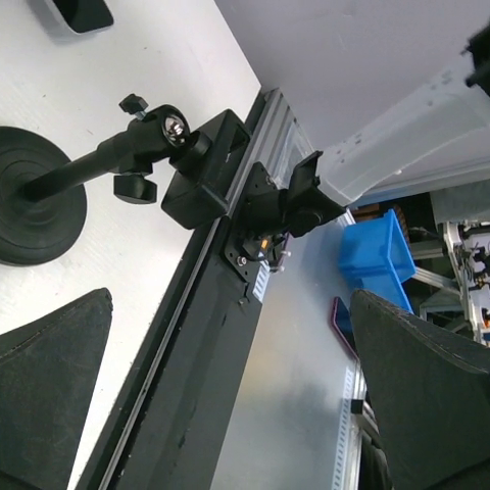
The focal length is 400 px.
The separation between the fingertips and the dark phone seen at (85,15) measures 35.4 cm.
